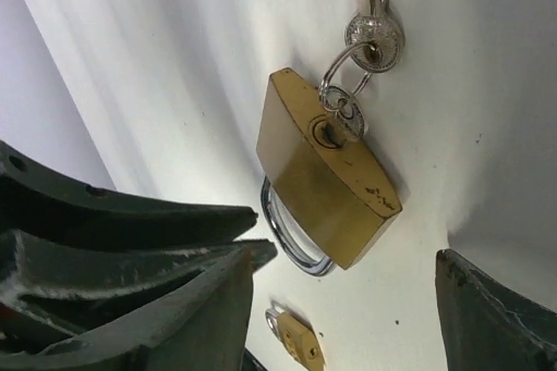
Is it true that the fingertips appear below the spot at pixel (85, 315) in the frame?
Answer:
No.
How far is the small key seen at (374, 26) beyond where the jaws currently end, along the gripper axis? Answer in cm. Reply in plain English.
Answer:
In the gripper's forward direction, the gap from the tips to the small key seen at (374, 26) measures 4.2 centimeters.
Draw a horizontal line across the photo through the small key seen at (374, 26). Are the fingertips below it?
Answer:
Yes.
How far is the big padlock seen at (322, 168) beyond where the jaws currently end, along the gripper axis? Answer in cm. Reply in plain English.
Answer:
In the gripper's forward direction, the gap from the tips to the big padlock seen at (322, 168) measures 2.9 centimeters.
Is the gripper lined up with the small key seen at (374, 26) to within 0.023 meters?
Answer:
No.
